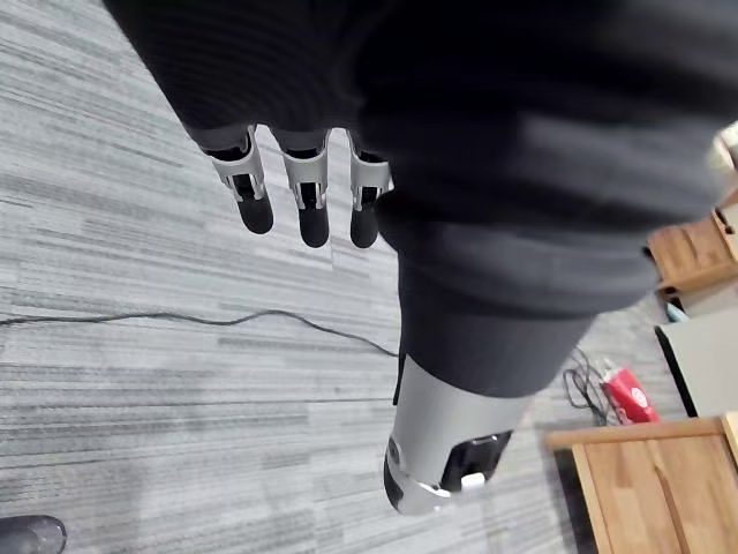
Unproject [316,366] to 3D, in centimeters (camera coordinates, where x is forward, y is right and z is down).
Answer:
(72.6, -13.0, 16.1)

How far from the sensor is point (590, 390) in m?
1.286

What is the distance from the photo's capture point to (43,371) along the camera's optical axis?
1.628ft

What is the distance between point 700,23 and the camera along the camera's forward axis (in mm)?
32

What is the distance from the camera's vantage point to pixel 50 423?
18.98 inches

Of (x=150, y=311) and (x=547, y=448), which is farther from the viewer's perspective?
(x=547, y=448)

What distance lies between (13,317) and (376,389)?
627 millimetres

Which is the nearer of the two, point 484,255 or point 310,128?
point 484,255

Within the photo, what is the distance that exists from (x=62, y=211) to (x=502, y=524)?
112.2 cm

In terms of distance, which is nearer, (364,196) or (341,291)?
(364,196)

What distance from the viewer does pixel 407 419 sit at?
0.299 feet

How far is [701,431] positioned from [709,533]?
230 mm

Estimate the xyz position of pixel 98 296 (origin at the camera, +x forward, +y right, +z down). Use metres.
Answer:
(0.565, -0.455, 0.011)

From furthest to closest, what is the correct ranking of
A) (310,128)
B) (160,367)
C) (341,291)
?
(341,291), (160,367), (310,128)

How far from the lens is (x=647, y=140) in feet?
0.145

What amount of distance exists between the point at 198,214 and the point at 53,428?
41.8 centimetres

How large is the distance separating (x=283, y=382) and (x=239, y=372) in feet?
0.278

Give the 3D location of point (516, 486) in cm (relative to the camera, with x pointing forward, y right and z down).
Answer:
(90.9, 35.9, 51.4)

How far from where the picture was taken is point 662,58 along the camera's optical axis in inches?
1.39

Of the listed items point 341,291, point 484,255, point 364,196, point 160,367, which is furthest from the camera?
point 341,291

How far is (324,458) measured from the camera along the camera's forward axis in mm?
672

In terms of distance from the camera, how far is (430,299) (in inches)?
2.73

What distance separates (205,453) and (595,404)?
129.0 cm
